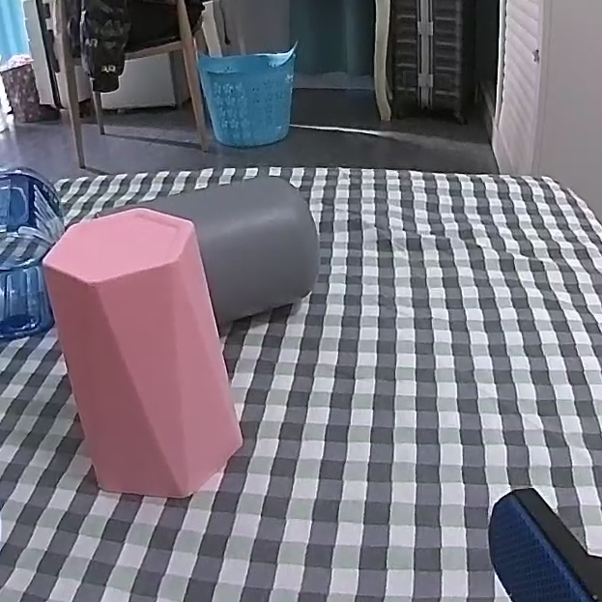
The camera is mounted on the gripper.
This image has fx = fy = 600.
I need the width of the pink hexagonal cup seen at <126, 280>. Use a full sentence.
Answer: The breadth of the pink hexagonal cup seen at <126, 280> is about 5.4cm.
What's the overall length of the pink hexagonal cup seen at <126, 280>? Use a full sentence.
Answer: Tip to tip, the pink hexagonal cup seen at <126, 280> measures about 10.8cm.
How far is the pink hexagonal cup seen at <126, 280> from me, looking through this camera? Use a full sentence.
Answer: Measured from the camera, the pink hexagonal cup seen at <126, 280> is 17.9cm away.
